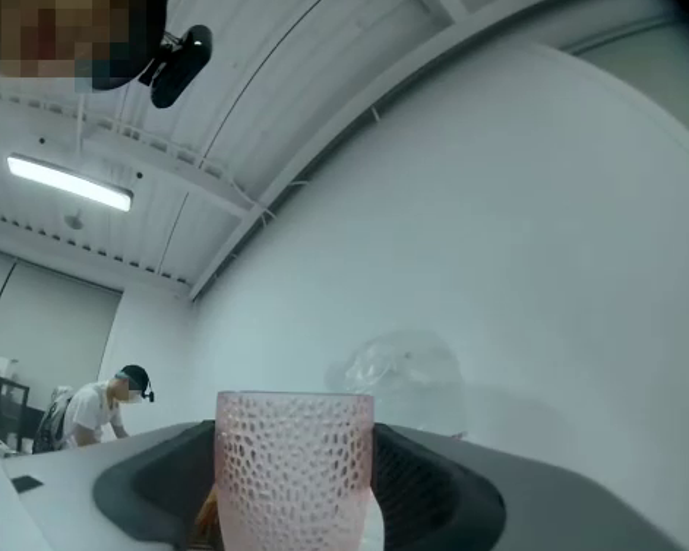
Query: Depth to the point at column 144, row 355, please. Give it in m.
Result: approximately 1.781 metres
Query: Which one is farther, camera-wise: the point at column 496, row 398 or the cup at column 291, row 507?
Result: the point at column 496, row 398
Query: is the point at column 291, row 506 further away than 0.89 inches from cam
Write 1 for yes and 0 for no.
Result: 1
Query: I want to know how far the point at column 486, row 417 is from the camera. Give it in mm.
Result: approximately 422 millimetres
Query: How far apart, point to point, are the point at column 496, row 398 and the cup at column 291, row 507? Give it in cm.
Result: approximately 56.6 centimetres
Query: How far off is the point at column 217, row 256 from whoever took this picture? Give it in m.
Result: approximately 2.073 metres
